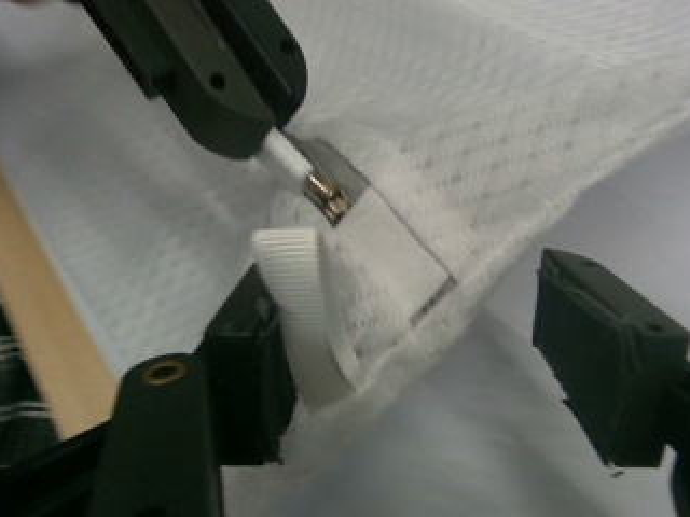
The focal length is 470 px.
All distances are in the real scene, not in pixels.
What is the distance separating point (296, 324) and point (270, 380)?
0.44 inches

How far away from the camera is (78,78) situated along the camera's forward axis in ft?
0.74

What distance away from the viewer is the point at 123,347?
0.17 metres

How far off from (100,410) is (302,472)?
8.3cm

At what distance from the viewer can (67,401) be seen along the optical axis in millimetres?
173

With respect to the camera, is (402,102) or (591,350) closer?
(591,350)

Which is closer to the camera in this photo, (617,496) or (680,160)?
(617,496)

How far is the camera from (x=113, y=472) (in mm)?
52

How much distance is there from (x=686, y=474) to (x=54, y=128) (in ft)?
0.82

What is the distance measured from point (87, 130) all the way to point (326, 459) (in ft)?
0.57

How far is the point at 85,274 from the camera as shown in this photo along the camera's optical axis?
0.18m

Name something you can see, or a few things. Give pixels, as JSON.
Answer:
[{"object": "metal slider", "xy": [328, 194]}]

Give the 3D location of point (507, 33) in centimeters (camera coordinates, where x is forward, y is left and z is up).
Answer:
(16.7, -6.0, 8.3)

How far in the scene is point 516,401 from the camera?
0.12 m

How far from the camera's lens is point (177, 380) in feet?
0.22

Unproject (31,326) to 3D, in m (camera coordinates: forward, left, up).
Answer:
(0.189, 0.120, -0.026)

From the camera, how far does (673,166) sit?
13.7 centimetres

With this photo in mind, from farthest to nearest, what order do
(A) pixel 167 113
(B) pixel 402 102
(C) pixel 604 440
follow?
(A) pixel 167 113 → (B) pixel 402 102 → (C) pixel 604 440
